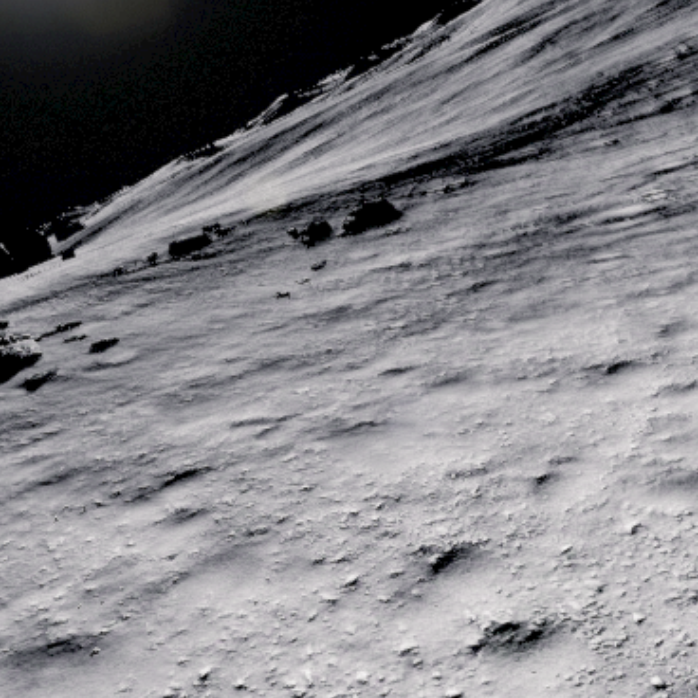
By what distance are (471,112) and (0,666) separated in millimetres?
45321

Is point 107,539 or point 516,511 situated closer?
point 516,511

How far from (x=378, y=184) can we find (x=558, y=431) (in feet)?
83.5

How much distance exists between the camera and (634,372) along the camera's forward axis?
8062mm

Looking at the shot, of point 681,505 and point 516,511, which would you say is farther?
point 516,511

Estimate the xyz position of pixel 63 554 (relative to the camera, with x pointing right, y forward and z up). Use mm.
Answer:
(-3237, 7018, -2297)

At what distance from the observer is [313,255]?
21274 mm

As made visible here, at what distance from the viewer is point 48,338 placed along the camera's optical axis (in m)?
17.8

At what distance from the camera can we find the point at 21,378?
1468cm

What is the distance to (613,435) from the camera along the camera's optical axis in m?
6.73

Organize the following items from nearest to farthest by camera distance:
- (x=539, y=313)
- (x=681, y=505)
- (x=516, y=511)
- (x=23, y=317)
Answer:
(x=681, y=505), (x=516, y=511), (x=539, y=313), (x=23, y=317)

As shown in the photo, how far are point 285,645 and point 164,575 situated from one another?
1844 mm

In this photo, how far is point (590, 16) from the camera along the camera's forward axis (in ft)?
206

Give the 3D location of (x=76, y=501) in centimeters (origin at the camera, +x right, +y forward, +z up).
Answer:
(-364, 821, -200)

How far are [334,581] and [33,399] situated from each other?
33.7ft

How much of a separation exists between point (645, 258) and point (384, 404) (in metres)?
7.32

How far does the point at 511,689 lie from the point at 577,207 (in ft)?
55.9

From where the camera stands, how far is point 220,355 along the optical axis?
526 inches

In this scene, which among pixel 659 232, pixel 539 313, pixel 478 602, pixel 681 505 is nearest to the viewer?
pixel 478 602

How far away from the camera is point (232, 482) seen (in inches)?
304

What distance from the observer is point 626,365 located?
833 cm

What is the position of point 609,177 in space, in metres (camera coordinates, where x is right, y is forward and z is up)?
(8.94, 20.66, 5.96)

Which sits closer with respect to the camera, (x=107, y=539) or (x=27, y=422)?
(x=107, y=539)
